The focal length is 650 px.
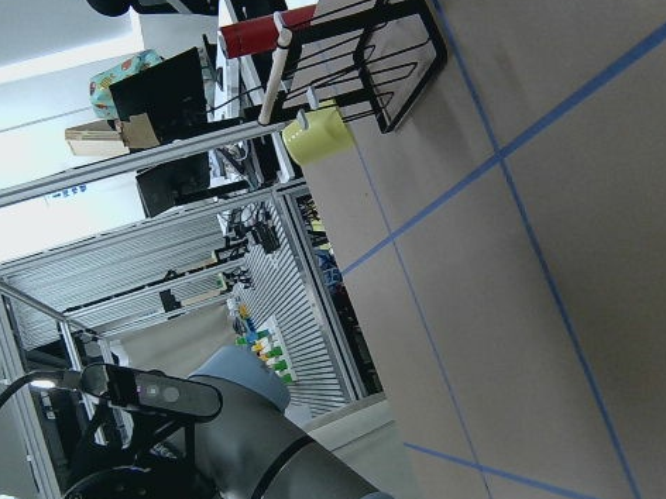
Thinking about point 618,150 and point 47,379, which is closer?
point 47,379

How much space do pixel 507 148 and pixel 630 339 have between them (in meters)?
0.227

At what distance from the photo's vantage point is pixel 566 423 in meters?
0.764

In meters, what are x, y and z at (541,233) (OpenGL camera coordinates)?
(0.215, 0.016, -0.693)

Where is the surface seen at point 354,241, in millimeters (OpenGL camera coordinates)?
(43, 15, -1308)

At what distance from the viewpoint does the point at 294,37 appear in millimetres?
720

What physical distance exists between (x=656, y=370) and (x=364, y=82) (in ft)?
1.873

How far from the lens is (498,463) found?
978 millimetres

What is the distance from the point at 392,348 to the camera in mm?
1286

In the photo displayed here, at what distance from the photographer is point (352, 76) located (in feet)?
3.409

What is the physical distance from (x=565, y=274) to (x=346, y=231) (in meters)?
0.698

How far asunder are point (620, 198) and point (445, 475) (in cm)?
81.4

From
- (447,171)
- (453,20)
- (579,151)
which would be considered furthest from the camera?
(447,171)

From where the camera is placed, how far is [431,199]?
0.917 metres

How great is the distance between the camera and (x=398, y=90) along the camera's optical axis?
897mm

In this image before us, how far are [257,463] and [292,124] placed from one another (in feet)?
1.716

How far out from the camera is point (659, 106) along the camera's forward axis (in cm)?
49.6

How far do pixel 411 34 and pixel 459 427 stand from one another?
629 mm

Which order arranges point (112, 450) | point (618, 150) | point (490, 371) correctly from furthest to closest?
point (490, 371) > point (618, 150) > point (112, 450)

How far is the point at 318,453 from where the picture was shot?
486mm

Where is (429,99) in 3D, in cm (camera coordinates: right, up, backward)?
(12.0, 18.7, -82.9)

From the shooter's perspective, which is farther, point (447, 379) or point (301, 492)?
point (447, 379)

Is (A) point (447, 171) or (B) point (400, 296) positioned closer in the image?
(A) point (447, 171)
